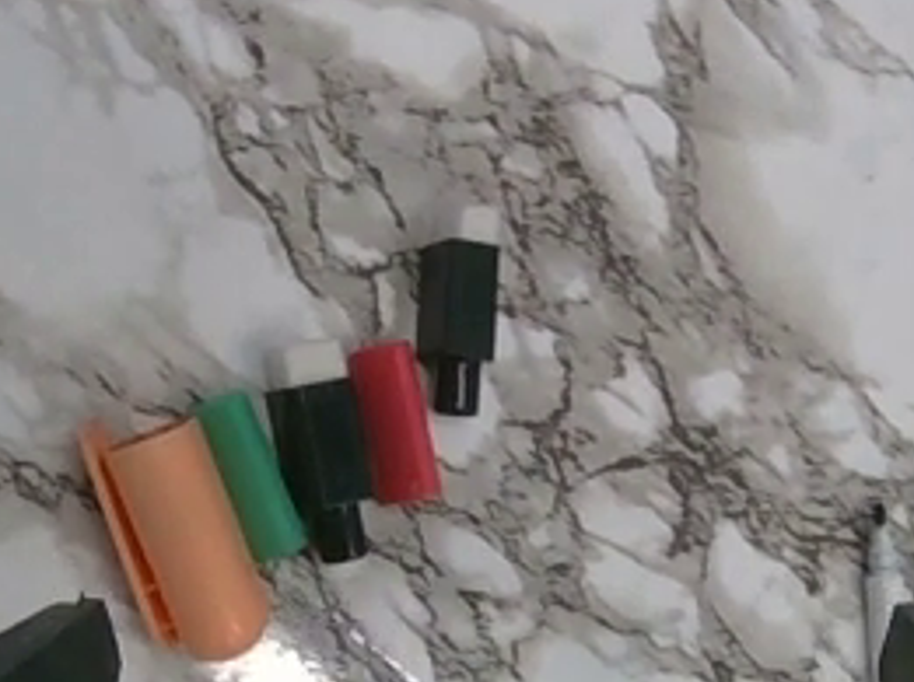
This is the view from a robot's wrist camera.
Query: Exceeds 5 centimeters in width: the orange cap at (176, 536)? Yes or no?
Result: no
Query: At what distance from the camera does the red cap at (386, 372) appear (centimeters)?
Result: Depth: 25.7 centimeters.
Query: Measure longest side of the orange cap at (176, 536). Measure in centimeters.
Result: I'd say 3.9 centimeters.
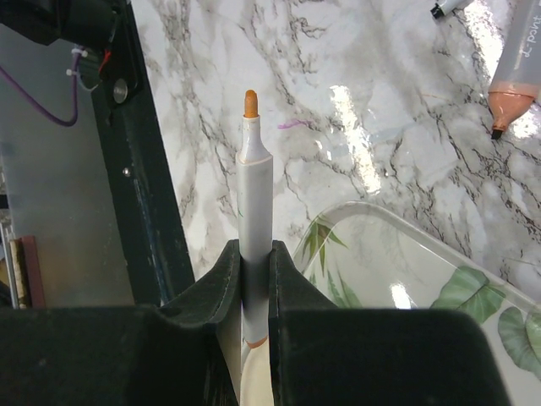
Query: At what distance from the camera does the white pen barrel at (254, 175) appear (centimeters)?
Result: Depth: 10.8 centimeters.
